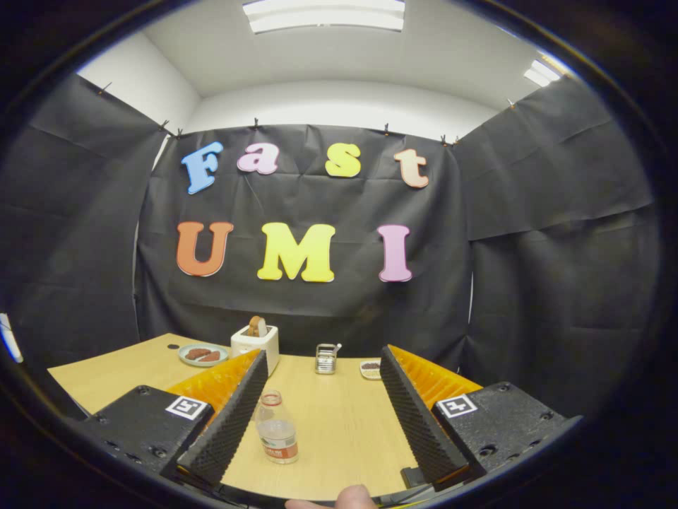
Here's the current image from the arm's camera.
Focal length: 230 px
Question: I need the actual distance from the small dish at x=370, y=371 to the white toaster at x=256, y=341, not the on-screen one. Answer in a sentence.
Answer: A string stretched from the small dish at x=370, y=371 to the white toaster at x=256, y=341 would measure 0.414 meters.

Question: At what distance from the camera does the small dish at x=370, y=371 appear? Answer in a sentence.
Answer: The small dish at x=370, y=371 has a depth from the camera of 0.700 meters.

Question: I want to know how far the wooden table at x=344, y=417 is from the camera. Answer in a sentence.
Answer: From where the picture was taken, the wooden table at x=344, y=417 is about 0.416 meters away.

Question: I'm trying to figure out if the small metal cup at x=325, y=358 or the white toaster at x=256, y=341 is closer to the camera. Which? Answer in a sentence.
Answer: Measured from the camera, the closer of the small metal cup at x=325, y=358 and the white toaster at x=256, y=341 is the white toaster.

